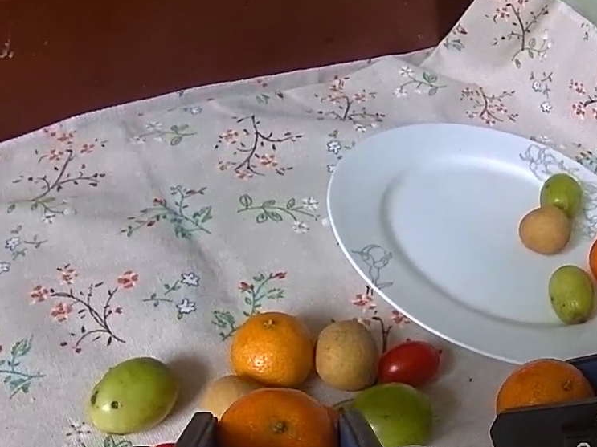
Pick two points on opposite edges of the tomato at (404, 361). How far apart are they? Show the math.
Actual size ~ 2.6 cm
Opposite edges: (380, 359), (440, 366)
Apparent size = sqrt((440 - 380)**2 + (366 - 359)**2) = 60 px
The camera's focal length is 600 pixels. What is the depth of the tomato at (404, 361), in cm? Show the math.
Depth = focal length * actual size / apparent size = 600 * 2.6 / 60 = 26.0 cm
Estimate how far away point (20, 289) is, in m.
0.282
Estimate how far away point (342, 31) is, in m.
0.426
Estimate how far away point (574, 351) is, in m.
0.259
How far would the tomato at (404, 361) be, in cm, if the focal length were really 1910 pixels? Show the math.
Depth = focal length * actual size / apparent size = 1910 * 2.6 / 60 = 82.8 cm
